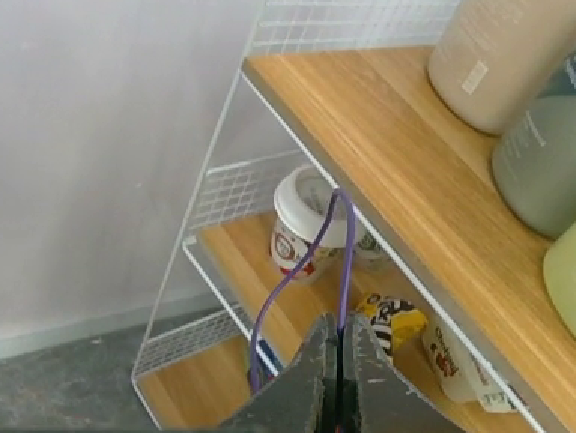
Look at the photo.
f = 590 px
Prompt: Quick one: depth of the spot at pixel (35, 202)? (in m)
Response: About 0.521 meters

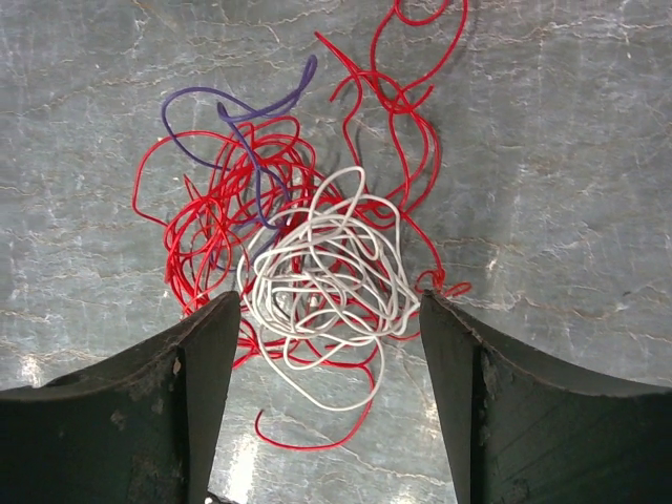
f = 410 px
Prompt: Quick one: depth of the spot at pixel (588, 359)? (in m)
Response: About 0.205 meters

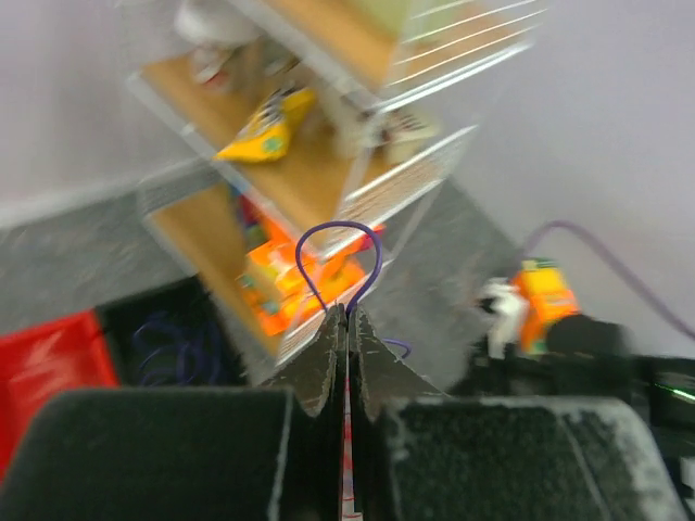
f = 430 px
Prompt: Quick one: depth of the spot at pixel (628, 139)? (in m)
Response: About 0.653 meters

